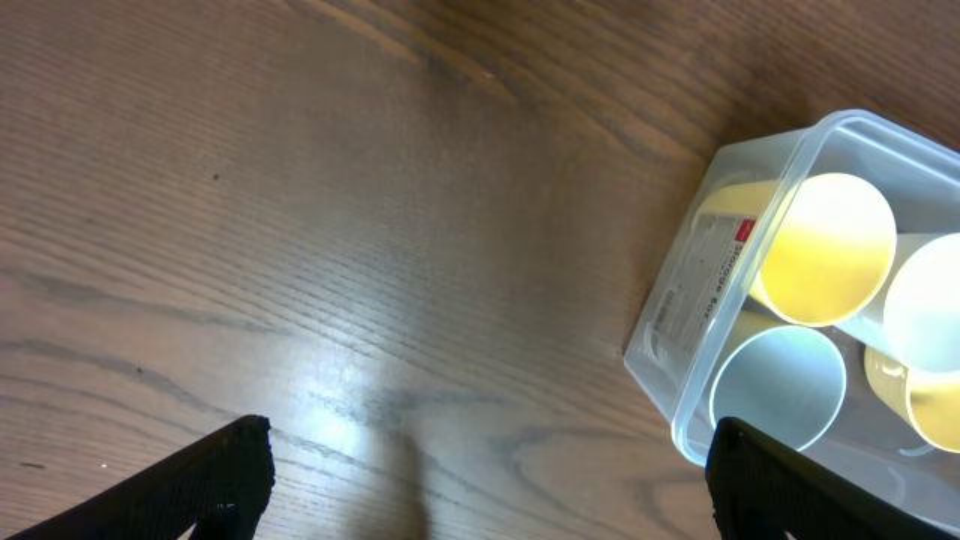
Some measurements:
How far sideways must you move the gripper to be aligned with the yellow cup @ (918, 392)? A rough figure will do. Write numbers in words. twenty-eight centimetres to the right
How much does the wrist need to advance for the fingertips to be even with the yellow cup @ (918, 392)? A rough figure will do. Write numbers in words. eighteen centimetres
